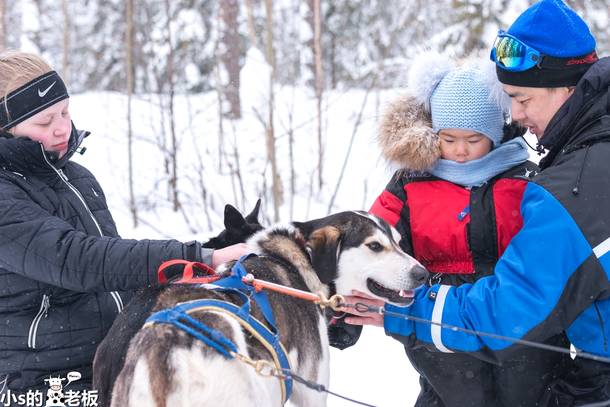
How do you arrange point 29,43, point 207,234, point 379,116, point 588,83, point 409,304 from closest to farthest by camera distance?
point 588,83 < point 409,304 < point 379,116 < point 207,234 < point 29,43

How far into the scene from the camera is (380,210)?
2837 millimetres

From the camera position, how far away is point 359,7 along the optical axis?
66.8 ft

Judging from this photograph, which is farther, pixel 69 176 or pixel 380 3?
pixel 380 3

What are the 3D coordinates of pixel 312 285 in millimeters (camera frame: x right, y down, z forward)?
(42, 441, 2663)

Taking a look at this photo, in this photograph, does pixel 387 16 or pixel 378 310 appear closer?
pixel 378 310

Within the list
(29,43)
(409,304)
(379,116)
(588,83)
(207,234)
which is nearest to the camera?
(588,83)

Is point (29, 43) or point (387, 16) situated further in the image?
point (387, 16)

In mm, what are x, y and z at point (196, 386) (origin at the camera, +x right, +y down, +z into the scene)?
(-358, 603, 1625)

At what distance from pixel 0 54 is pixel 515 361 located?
10.2 feet

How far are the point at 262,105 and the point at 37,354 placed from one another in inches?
223

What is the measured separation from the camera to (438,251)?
266 centimetres

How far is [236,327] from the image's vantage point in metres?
1.83

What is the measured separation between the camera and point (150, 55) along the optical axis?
949 centimetres

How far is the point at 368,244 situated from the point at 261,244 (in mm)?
568

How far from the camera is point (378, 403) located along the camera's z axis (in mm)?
4040

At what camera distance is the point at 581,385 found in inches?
86.1

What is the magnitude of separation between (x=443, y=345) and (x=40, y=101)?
7.56ft

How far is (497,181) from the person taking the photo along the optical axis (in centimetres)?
256

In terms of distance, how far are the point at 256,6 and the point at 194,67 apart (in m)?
4.78

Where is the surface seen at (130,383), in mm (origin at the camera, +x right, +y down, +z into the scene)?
(-588, 607, 1658)

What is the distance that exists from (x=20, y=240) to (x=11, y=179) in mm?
372

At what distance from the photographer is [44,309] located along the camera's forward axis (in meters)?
2.38
